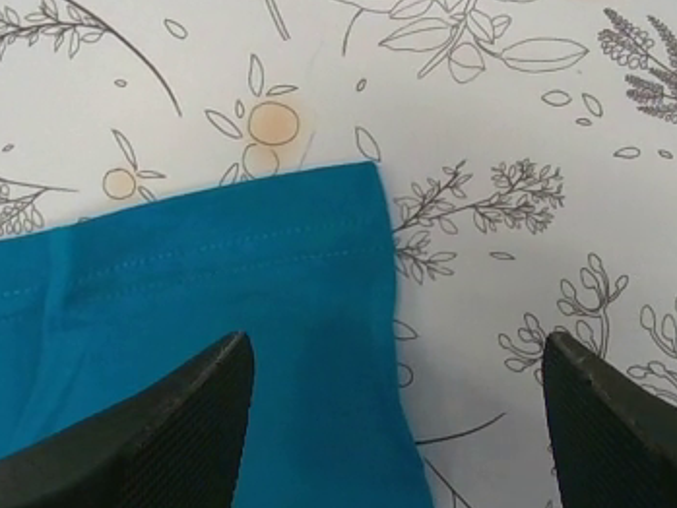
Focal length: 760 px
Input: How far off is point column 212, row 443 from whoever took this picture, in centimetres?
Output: Approx. 11.9 centimetres
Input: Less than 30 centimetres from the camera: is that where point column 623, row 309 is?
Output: Yes
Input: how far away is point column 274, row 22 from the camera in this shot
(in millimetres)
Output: Approx. 192 millimetres
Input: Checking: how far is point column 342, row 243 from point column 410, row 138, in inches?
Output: Approx. 1.2 inches
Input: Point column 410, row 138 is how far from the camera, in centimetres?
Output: Approx. 18.6 centimetres
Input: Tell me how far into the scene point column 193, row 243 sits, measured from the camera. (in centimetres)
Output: Approx. 19.2 centimetres
